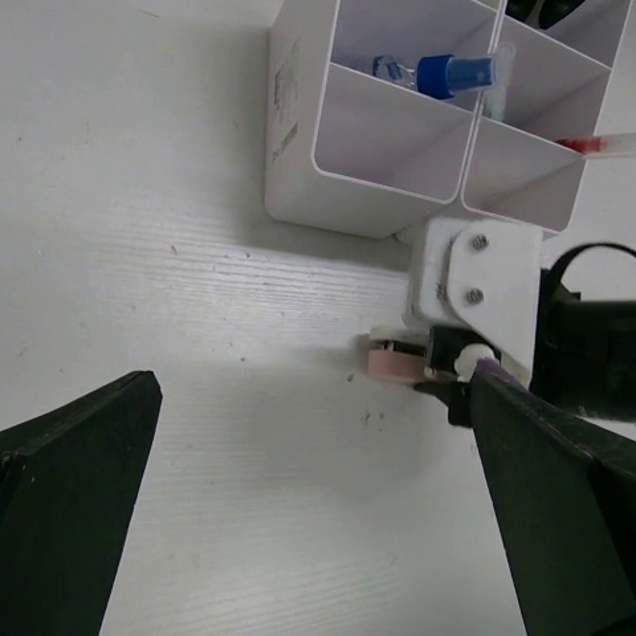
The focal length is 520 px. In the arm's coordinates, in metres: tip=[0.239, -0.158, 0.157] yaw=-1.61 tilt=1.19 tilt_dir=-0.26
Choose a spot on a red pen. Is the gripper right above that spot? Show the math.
Red pen: pixel (595, 143)
Where the gripper would land: (195, 416)
Gap right in the image ≈ 0.212 m
Gap up in the image ≈ 0.163 m
Image right, in the arm's axes = (cos(yaw), sin(yaw)) = (cos(-1.61), sin(-1.61)) = (-0.039, -0.999)
Image up, in the arm's axes = (-sin(yaw), cos(yaw)) = (0.999, -0.039)
Move = gap right × image right + gap up × image up = 0.212 × (-0.039, -0.999) + 0.163 × (0.999, -0.039) = (0.155, -0.218) m
New position = tip + move = (0.239, -0.158) + (0.155, -0.218) = (0.394, -0.376) m
Length of the move = √(0.155² + (-0.218)²) = 0.267 m
Lined up (within 0.02 m)? 0.267 ≥ 0.02, so no
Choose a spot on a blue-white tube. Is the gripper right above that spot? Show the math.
Blue-white tube: pixel (443, 73)
Where the gripper would land: (195, 416)
Gap right in the image ≈ 0.094 m
Gap up in the image ≈ 0.172 m
Image right, in the arm's axes = (cos(yaw), sin(yaw)) = (cos(-1.61), sin(-1.61)) = (-0.039, -0.999)
Image up, in the arm's axes = (-sin(yaw), cos(yaw)) = (0.999, -0.039)
Move = gap right × image right + gap up × image up = 0.094 × (-0.039, -0.999) + 0.172 × (0.999, -0.039) = (0.168, -0.101) m
New position = tip + move = (0.239, -0.158) + (0.168, -0.101) = (0.407, -0.259) m
Length of the move = √(0.168² + (-0.101)²) = 0.196 m
Lined up (within 0.02 m)? 0.196 ≥ 0.02, so no
